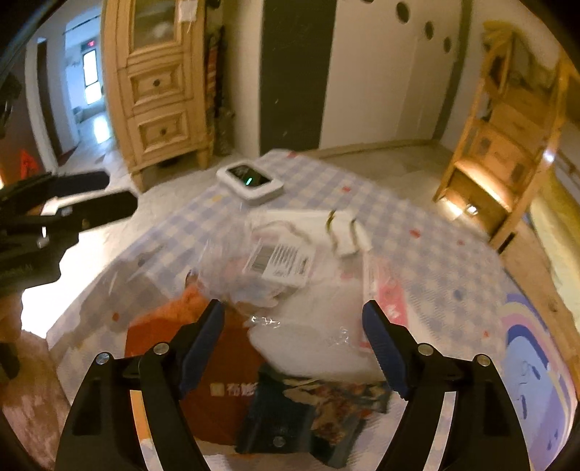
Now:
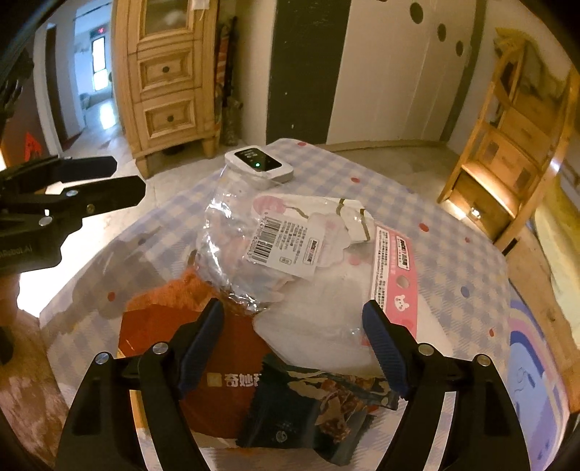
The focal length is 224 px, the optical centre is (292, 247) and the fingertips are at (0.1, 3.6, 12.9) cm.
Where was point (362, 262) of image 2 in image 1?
[353, 273]
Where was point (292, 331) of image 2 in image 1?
[287, 339]
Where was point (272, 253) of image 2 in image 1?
[267, 269]
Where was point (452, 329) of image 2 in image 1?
[444, 334]
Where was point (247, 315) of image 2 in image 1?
[243, 328]
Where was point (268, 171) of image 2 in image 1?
[259, 187]
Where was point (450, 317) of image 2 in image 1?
[442, 322]
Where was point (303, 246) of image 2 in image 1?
[295, 262]
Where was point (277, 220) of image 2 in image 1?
[270, 243]
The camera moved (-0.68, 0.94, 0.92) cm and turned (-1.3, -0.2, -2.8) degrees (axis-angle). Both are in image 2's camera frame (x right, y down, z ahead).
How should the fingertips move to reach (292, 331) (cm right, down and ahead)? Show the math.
Same point in image 1: (287, 339)
Lens distortion: small
With the camera's turn undone = (287, 339) rotated by (1.3, 0.2, 2.8) degrees = (283, 333)
Shift in x = 283 − 292 = -9 px, too small to triangulate
Depth ≈ 11.0 cm
Right of the camera ≈ 0.0 cm
Down from the camera ≈ 4.4 cm
Offset = (right, down, depth) − fingertips = (0.0, 4.4, 11.0) − (0.1, 3.6, 12.9) = (-0.1, 0.8, -1.9) cm
Between the fingers? yes
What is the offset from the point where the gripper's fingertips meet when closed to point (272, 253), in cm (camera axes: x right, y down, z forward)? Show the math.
Same point in image 1: (267, 269)
Lens distortion: too large to triangulate
Depth ≈ 12.5 cm
Right of the camera = (x − centre x) × depth / focal length = (272 − 292) × 12.5 / 224 = -1.1 cm
Down from the camera = (y − centre y) × depth / focal length = (253 − 247) × 12.5 / 224 = 0.3 cm
Offset = (right, down, depth) − fingertips = (-1.1, 0.3, 12.5) − (0.1, 3.6, 12.9) = (-1.2, -3.3, -0.4) cm
Between the fingers? no
